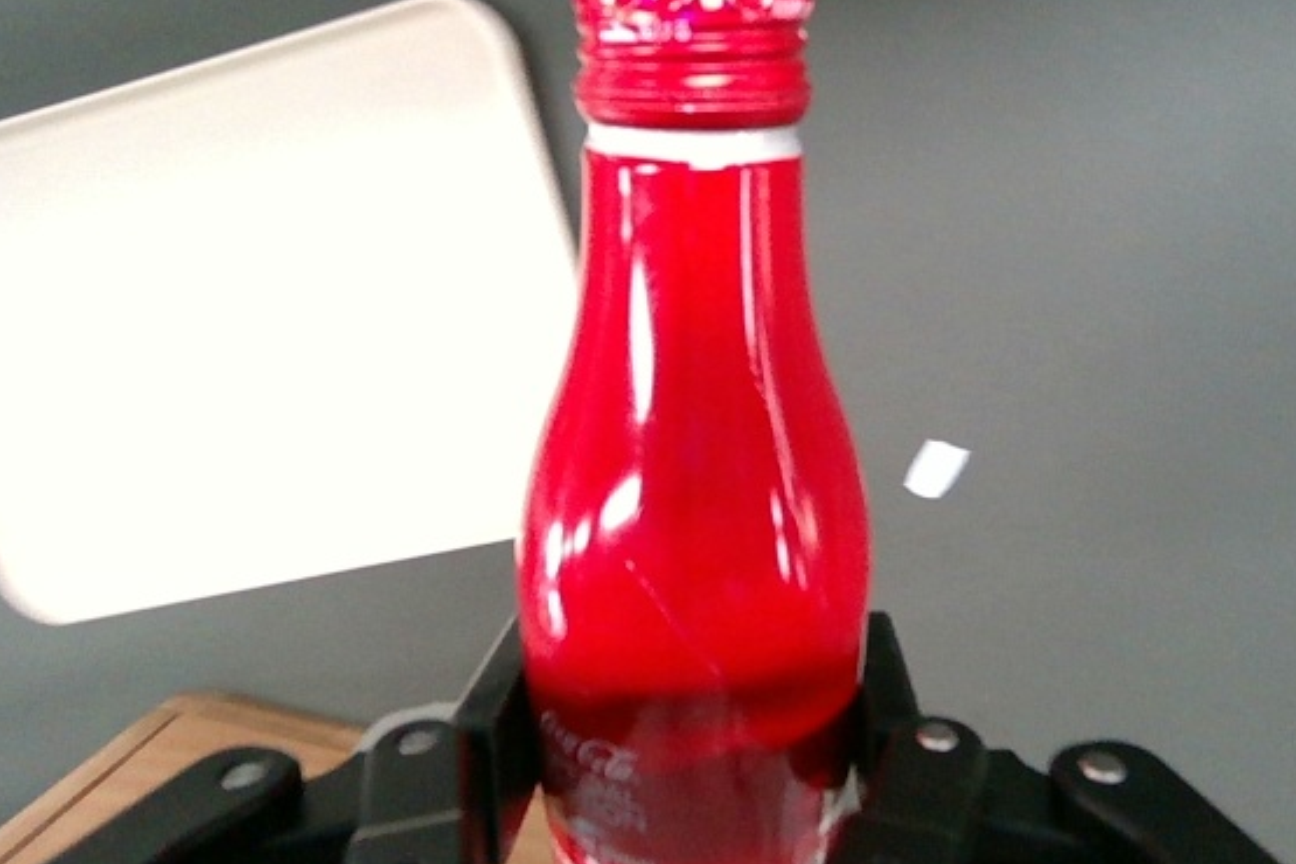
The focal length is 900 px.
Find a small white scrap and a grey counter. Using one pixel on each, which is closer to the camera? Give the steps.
Small white scrap: at (935, 465), depth ≈ 44.2 cm
Grey counter: at (1157, 138), depth ≈ 40.0 cm
Depths: 40.0 < 44.2
Answer: grey counter
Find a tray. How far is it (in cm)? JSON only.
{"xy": [248, 304], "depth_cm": 45.4}
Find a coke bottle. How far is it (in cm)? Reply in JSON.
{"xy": [694, 444], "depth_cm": 10.8}
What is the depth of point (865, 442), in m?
0.442
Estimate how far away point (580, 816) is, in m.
0.122
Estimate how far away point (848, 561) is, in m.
0.117
